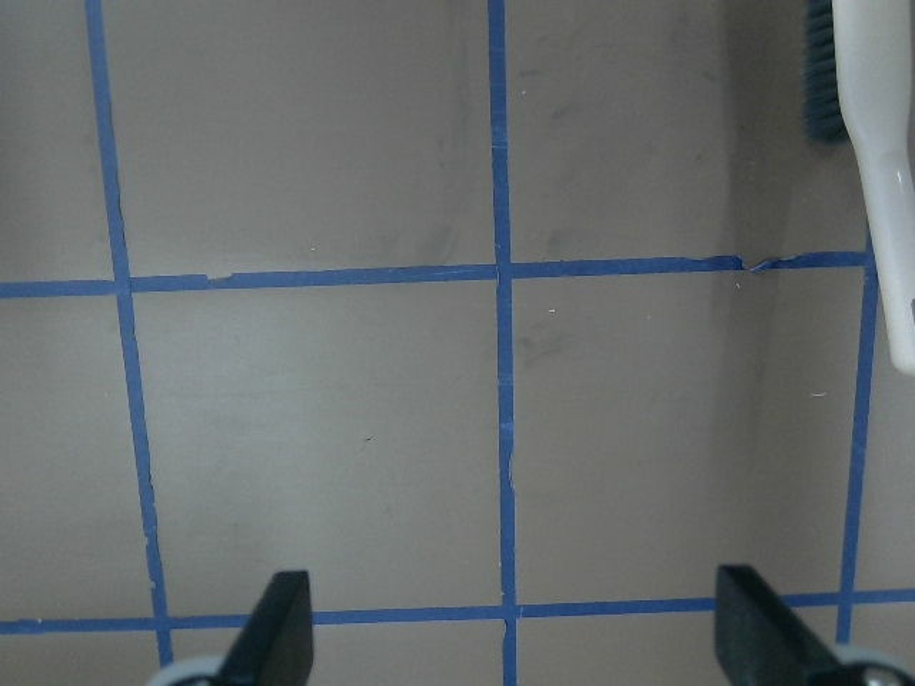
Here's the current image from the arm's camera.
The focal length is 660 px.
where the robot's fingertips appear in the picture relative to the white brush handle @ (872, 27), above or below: below
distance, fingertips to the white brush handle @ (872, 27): 35.9 centimetres
